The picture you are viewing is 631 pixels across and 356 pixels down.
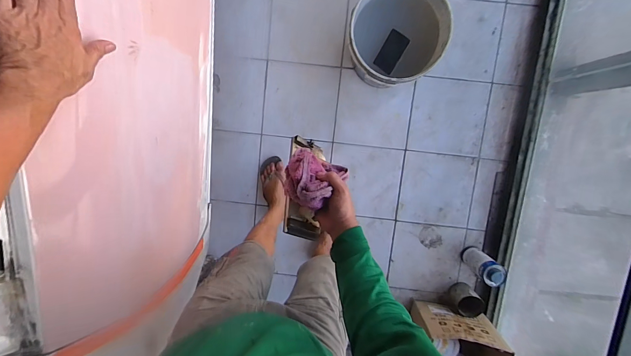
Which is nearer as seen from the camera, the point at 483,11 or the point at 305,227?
the point at 305,227

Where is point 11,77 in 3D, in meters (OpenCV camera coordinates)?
(-0.338, -0.111, 0.351)

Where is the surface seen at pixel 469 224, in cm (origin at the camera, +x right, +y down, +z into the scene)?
(64.7, 19.4, 132.8)

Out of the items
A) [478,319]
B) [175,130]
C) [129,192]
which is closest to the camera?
[129,192]

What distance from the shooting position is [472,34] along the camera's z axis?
129.9cm

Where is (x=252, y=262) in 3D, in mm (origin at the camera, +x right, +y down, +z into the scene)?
(-168, 225, 837)

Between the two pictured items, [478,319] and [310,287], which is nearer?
[310,287]

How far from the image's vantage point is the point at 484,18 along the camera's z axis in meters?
1.288

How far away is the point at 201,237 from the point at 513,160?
1213 mm

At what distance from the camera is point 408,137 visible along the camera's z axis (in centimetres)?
132.7

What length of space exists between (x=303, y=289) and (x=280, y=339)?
0.331 meters

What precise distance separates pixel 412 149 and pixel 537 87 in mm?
519

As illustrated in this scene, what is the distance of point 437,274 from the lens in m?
1.378

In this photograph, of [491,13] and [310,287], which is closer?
[310,287]

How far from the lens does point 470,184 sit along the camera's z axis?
131.9cm

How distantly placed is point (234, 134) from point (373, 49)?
2.217 feet

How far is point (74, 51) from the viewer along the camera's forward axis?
1.353 feet

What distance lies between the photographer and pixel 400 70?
105.5 centimetres

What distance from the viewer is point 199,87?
0.875m

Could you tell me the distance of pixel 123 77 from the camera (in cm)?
54.2

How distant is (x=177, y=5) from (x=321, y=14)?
28.14 inches

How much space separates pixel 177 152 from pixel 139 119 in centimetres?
18.2

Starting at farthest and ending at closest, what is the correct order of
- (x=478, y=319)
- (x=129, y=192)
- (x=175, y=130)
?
(x=478, y=319) > (x=175, y=130) > (x=129, y=192)
